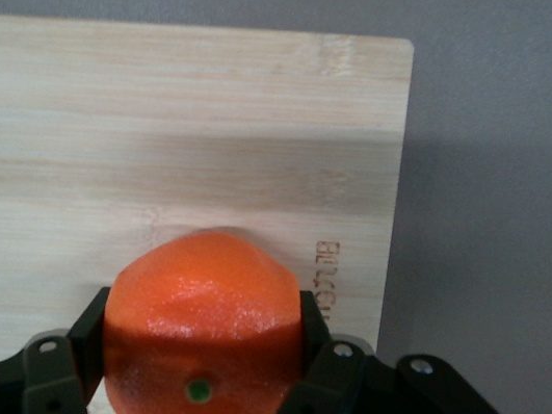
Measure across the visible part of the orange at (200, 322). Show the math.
Physical size ≈ 6.4 cm
Edge pixels: (104, 322), (301, 322)
Apparent size = 301 - 104 = 197 px
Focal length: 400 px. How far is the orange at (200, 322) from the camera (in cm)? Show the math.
Depth = focal length × physical size / apparent size = 400 × 6.4 / 197 = 13.0 cm
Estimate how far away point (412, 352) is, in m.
0.195
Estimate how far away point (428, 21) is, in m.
0.171
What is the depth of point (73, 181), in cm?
16.7
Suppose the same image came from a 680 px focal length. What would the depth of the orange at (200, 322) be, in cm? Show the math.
Depth = focal length × physical size / apparent size = 680 × 6.4 / 197 = 22.1 cm
